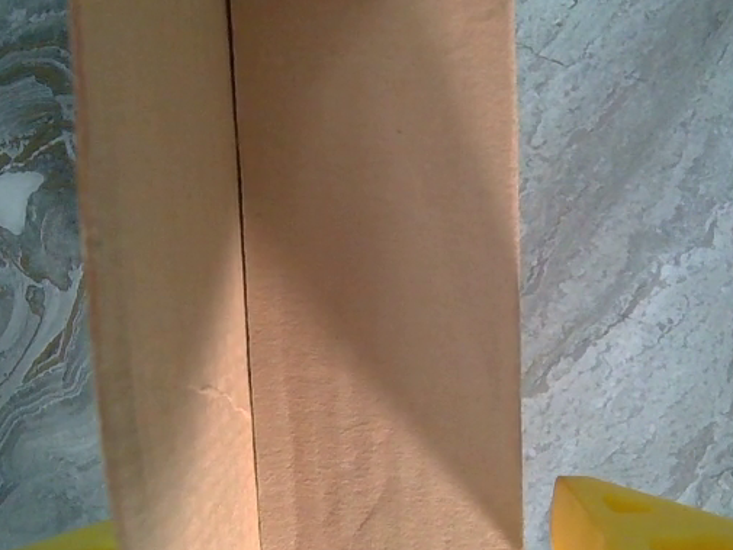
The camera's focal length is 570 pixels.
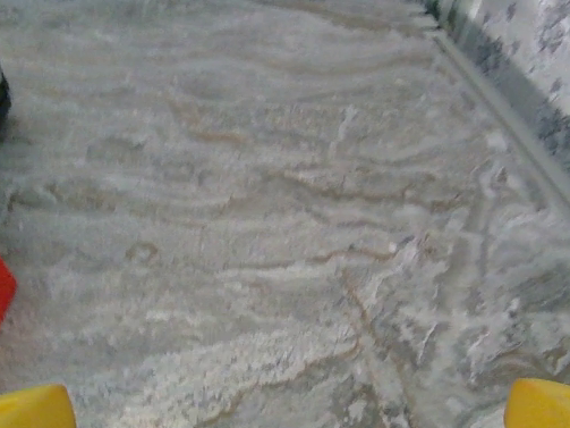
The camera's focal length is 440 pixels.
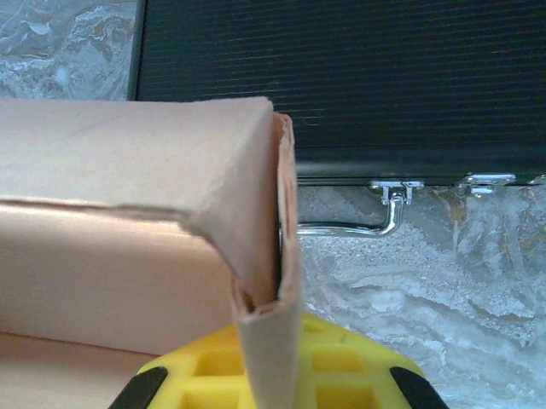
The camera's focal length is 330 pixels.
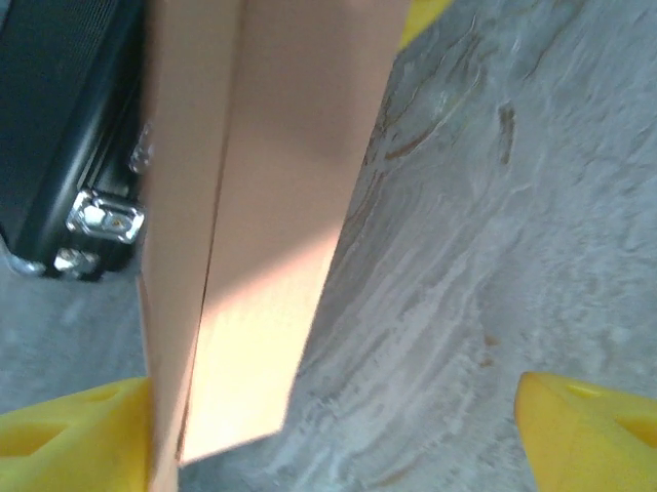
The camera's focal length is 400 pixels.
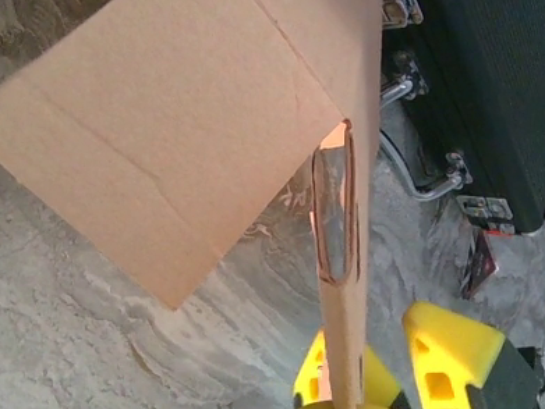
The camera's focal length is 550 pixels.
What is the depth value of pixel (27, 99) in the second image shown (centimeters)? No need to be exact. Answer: About 28 cm
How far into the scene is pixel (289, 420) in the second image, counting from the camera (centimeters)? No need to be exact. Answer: About 17 cm
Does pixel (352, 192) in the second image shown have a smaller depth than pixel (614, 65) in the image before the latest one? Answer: No
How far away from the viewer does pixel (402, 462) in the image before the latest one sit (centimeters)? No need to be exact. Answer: About 15 cm
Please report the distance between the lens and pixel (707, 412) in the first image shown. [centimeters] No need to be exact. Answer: About 18 cm
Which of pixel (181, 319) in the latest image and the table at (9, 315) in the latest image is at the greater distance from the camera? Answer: Pixel (181, 319) in the latest image
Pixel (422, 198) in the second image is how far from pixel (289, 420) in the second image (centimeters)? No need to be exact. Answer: About 15 cm
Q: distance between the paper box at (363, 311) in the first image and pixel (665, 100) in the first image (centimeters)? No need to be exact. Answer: About 15 cm
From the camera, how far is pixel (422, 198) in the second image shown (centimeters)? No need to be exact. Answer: About 25 cm
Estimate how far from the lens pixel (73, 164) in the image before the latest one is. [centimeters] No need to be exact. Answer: About 22 cm
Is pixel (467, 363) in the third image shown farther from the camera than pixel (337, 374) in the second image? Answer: Yes
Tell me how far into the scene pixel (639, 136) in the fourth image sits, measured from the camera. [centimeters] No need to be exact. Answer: About 13 cm
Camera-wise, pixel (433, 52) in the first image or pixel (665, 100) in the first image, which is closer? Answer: Pixel (433, 52) in the first image
